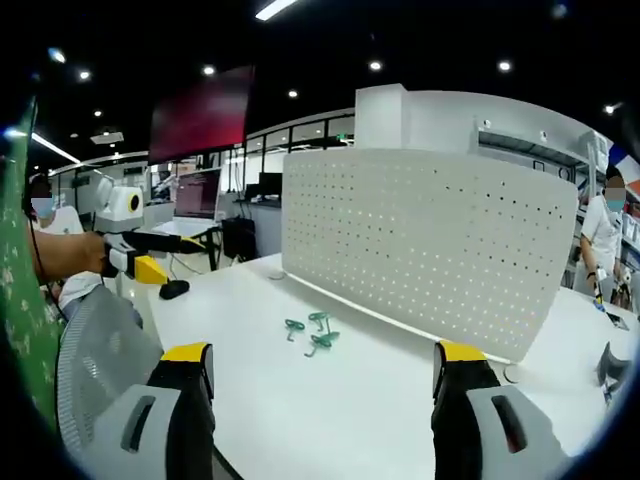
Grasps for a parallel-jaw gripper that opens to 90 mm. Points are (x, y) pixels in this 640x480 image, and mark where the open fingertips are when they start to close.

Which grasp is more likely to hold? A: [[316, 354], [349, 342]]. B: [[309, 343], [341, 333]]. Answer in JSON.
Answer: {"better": "B", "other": "slips"}

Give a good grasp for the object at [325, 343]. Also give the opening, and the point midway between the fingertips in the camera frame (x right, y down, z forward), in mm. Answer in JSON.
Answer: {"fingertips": [[309, 343], [342, 335]], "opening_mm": 71, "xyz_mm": [7, 180, 387]}

